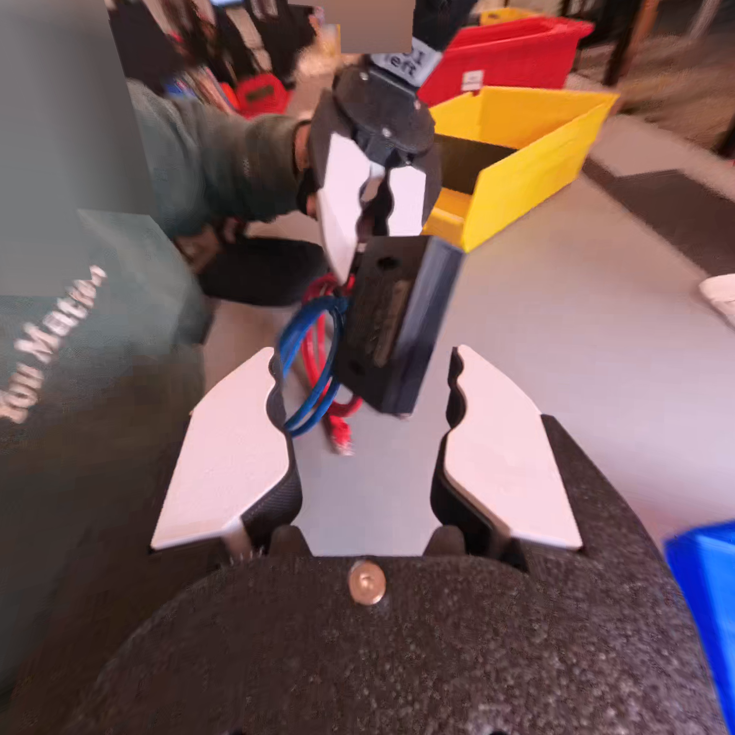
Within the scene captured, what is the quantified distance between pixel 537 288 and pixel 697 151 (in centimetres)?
45.9

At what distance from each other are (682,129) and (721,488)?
137.22 inches

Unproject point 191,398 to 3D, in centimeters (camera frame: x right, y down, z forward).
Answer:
(-17.8, 3.1, 31.3)

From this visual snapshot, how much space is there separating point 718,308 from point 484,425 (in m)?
0.381

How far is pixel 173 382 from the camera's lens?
293 millimetres

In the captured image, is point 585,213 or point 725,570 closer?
point 725,570

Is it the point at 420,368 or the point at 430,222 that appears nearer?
the point at 420,368

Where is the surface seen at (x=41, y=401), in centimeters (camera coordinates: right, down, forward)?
(-19.1, 2.0, 18.1)

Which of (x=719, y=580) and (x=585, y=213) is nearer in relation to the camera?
(x=719, y=580)

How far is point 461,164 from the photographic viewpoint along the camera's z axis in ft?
1.552

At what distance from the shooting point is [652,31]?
398.8 cm

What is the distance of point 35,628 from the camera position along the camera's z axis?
17.2 cm

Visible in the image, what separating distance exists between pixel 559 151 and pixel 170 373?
523 millimetres

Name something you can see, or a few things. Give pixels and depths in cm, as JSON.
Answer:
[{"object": "grey table", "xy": [557, 358], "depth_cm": 28.8}, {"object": "switch", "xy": [397, 318], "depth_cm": 14.1}, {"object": "red bin", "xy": [509, 48], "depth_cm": 62.6}, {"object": "yellow bin", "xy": [517, 159], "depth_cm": 34.3}, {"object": "loose red plug", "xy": [340, 433], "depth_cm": 25.6}]

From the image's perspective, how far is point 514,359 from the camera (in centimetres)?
29.3

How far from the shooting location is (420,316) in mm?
141

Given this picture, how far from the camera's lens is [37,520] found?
0.168 meters

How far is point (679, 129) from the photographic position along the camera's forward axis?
230.8cm
